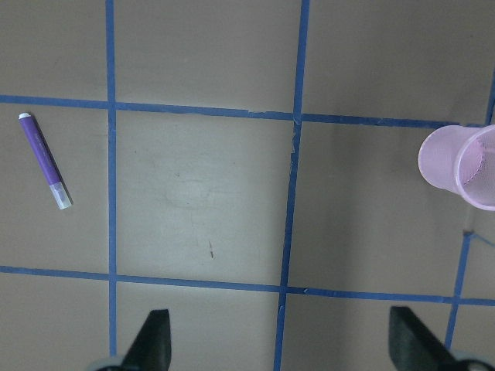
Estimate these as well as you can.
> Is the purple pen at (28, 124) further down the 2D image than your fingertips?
No.
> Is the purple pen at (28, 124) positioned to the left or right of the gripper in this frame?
Left.
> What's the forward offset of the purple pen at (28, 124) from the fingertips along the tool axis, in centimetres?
Approx. 31.3 centimetres.
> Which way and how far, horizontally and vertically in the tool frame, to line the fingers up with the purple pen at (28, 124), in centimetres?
Left by 30.0 centimetres, up by 10.4 centimetres.
